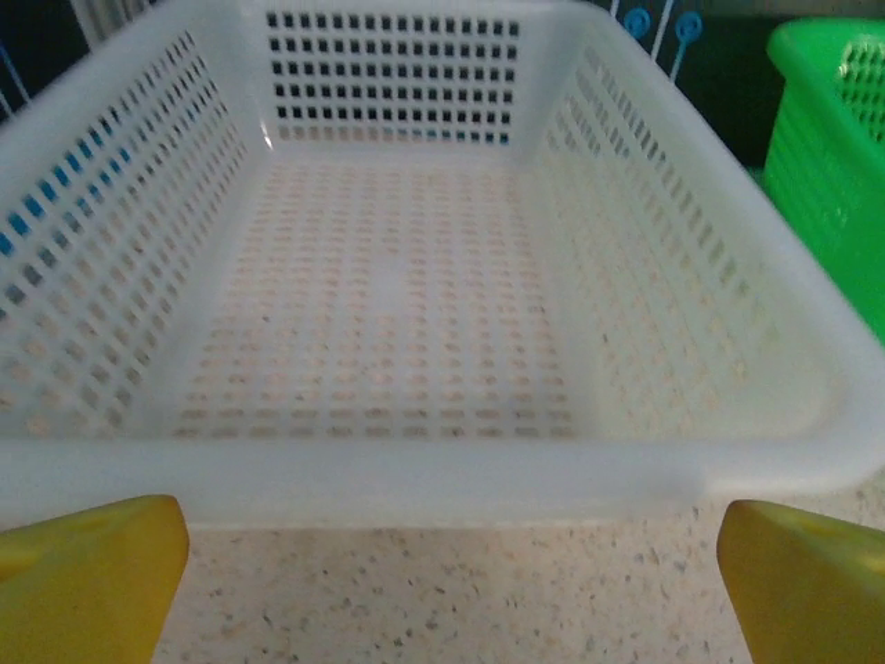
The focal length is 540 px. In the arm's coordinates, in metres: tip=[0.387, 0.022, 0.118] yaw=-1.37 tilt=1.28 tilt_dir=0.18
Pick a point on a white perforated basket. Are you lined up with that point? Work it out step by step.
White perforated basket: pixel (351, 263)
Going straight down, the gripper lands: below the image
Error right in the image ≈ -0.050 m
Error up in the image ≈ 0.202 m
Image right, in the arm's axes = (cos(yaw), sin(yaw)) = (cos(-1.37), sin(-1.37)) = (0.199, -0.980)
Image up, in the arm's axes = (-sin(yaw), cos(yaw)) = (0.980, 0.199)
Move = error right × image right + error up × image up = -0.050 × (0.199, -0.980) + 0.202 × (0.980, 0.199) = (0.188, 0.089) m
Goal = tip + move = (0.387, 0.022) + (0.188, 0.089) = (0.575, 0.111) m
Length of the move = √(0.188² + 0.089²) = 0.208 m
Lined up (within 0.02 m)? 0.208 ≥ 0.02, so no
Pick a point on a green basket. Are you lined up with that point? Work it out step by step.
Green basket: pixel (824, 165)
Going straight down, the gripper lands: below the image
Error right in the image ≈ 0.199 m
Error up in the image ≈ 0.222 m
Image right, in the arm's axes = (cos(yaw), sin(yaw)) = (cos(-1.37), sin(-1.37)) = (0.199, -0.980)
Image up, in the arm's axes = (-sin(yaw), cos(yaw)) = (0.980, 0.199)
Move = error right × image right + error up × image up = 0.199 × (0.199, -0.980) + 0.222 × (0.980, 0.199) = (0.257, -0.151) m
Goal = tip + move = (0.387, 0.022) + (0.257, -0.151) = (0.644, -0.129) m
Length of the move = √(0.257² + (-0.151)²) = 0.298 m
Lined up (within 0.02 m)? 0.298 ≥ 0.02, so no
